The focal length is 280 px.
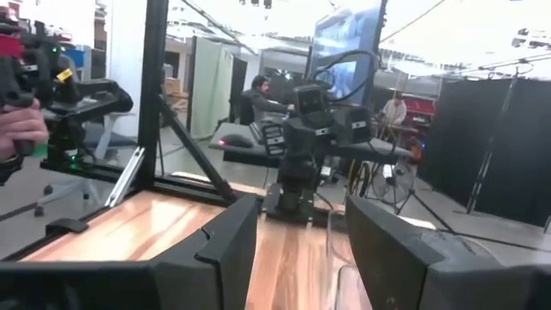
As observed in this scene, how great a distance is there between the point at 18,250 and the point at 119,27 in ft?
13.114

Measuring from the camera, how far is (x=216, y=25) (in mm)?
4620

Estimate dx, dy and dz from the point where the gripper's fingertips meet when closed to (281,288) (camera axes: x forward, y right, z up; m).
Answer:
(0.322, -0.005, -0.185)

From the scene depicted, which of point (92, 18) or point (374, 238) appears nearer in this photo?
point (374, 238)

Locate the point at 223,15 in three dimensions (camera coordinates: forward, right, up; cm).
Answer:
(457.6, -88.6, 232.3)

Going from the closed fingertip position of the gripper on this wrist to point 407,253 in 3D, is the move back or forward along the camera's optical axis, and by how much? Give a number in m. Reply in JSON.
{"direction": "back", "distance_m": 0.043}

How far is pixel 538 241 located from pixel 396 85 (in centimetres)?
269.3

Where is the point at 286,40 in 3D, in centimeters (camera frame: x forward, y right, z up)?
(456.4, 14.6, 190.2)

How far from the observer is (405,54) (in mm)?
4325

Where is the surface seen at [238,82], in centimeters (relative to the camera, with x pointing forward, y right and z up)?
(483.3, -66.3, 128.1)

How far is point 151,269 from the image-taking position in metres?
0.035

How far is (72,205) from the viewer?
7.316ft

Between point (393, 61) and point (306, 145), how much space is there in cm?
455.7

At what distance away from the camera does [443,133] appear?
4214mm

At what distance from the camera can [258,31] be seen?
459.4 cm

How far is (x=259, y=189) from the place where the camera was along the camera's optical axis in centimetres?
82.7

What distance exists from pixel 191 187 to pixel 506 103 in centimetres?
411.0

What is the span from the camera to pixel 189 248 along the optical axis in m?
0.064

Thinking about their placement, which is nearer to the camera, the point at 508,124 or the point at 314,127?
the point at 314,127

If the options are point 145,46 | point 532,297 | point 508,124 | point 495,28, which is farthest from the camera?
point 495,28

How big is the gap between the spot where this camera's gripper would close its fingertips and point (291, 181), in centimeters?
54.8

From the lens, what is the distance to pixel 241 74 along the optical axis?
15.754 feet

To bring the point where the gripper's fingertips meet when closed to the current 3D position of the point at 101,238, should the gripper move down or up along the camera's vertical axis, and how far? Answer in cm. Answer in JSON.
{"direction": "down", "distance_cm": 12.1}

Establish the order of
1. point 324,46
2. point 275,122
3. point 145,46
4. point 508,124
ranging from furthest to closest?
point 508,124 > point 324,46 > point 145,46 > point 275,122

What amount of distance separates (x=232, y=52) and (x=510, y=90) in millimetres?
3961

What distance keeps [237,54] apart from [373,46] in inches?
165.72

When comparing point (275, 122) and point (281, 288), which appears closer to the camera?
point (281, 288)
